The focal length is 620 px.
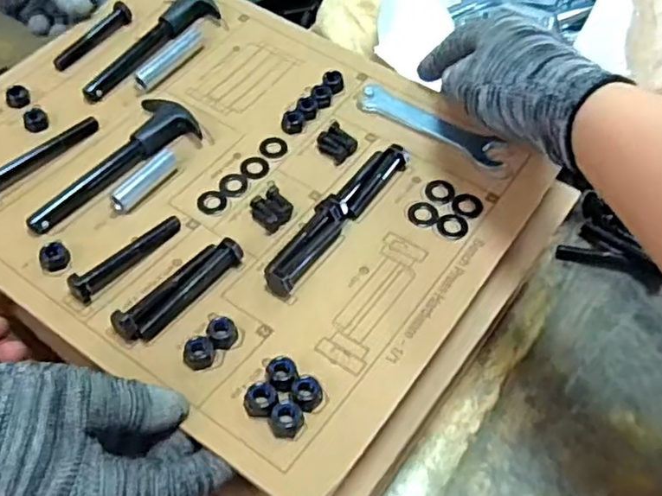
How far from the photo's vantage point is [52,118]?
0.438 metres

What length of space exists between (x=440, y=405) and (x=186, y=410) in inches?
7.66

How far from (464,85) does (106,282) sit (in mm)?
239

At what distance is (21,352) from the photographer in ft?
1.160

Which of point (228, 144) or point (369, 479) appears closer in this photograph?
point (369, 479)

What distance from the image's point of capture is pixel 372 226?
392 millimetres

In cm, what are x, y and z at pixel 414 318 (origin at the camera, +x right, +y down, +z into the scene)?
(4.7, 4.0, 35.3)

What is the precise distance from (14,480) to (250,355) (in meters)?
0.127

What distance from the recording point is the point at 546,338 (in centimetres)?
46.4

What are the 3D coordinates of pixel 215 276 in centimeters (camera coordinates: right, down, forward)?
(-6.7, 1.6, 35.6)

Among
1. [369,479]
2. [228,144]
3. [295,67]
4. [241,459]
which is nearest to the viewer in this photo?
[241,459]

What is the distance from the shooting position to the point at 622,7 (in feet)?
1.456

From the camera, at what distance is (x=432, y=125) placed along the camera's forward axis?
1.445 ft

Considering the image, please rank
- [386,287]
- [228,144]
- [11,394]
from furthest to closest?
[228,144]
[386,287]
[11,394]

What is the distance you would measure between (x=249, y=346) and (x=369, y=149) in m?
0.168

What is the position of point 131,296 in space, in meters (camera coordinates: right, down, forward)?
(-0.115, 0.028, 0.354)

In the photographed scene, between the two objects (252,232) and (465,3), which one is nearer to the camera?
(252,232)

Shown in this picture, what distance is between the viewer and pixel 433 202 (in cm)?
40.5

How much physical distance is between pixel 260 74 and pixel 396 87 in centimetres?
10.3

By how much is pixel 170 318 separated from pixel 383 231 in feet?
0.462

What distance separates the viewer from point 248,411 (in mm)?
307

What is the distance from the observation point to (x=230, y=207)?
399 mm

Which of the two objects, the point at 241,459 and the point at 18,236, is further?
the point at 18,236
